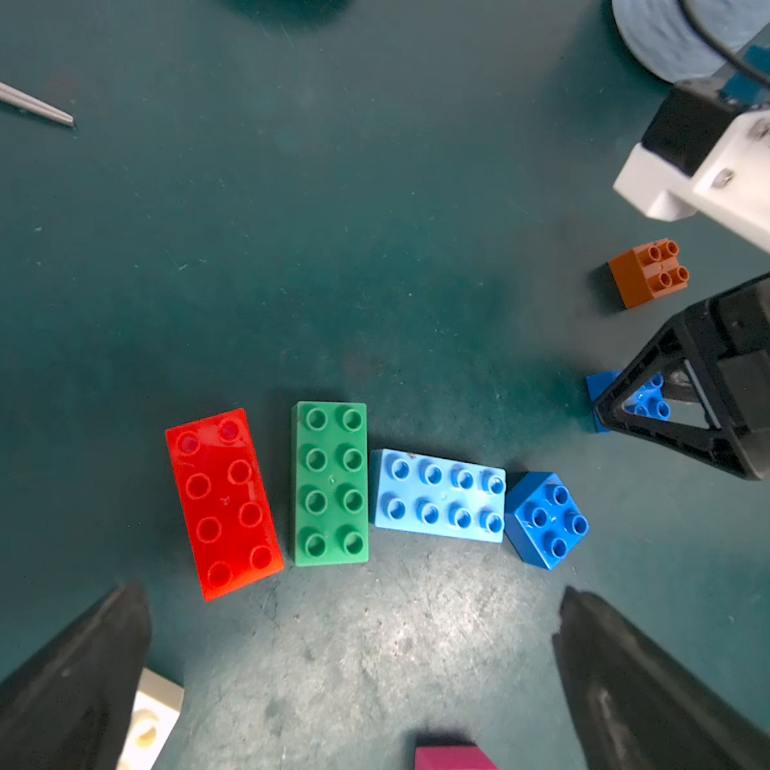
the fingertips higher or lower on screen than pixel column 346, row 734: higher
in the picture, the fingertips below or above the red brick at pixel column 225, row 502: below
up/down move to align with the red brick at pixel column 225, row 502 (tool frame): down: 3.0 centimeters
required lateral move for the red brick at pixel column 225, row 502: left
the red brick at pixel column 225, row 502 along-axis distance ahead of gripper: 6.7 centimeters
